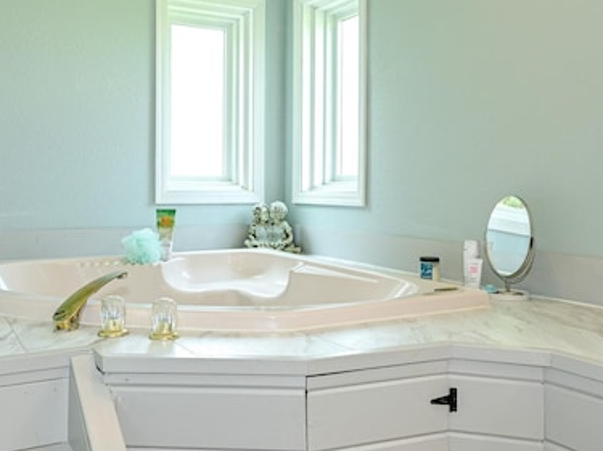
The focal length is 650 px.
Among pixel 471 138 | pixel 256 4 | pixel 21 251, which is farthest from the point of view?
pixel 256 4

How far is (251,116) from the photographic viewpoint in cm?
334

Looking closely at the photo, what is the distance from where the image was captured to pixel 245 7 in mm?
3270

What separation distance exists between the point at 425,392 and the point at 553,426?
0.88 feet

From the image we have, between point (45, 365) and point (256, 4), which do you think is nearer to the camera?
point (45, 365)

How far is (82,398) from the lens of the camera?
1260 mm

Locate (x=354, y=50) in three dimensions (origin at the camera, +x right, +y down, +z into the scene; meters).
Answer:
(0.25, -0.84, 3.11)

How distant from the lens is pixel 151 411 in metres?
1.33

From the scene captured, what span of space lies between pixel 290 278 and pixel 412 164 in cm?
67

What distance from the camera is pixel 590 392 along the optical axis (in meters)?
1.36

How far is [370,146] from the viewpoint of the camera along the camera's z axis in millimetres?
2786

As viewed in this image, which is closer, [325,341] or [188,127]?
[325,341]

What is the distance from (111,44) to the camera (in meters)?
2.94

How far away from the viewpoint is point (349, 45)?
315 cm

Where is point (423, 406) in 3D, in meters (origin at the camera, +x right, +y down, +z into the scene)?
(0.26, 0.40, 1.48)

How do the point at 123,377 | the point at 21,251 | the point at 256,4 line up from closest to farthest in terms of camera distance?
the point at 123,377 < the point at 21,251 < the point at 256,4

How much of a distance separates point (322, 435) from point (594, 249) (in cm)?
105

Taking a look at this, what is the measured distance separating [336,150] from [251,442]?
2041mm

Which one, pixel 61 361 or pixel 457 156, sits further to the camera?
pixel 457 156

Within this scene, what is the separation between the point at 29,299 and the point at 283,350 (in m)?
0.75

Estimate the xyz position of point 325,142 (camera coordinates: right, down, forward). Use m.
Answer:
(0.12, -0.41, 3.22)

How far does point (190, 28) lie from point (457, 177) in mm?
1685

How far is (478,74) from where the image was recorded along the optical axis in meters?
2.28
